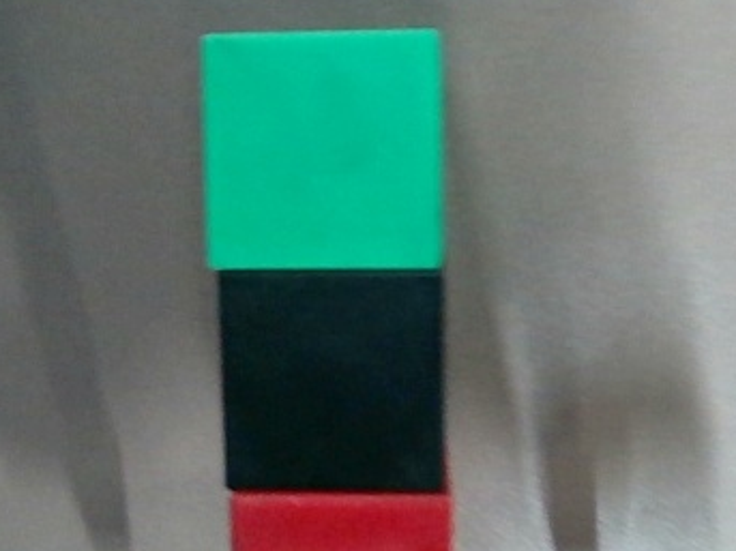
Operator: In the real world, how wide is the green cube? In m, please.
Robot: about 0.036 m
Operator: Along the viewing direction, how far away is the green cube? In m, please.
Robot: about 0.125 m
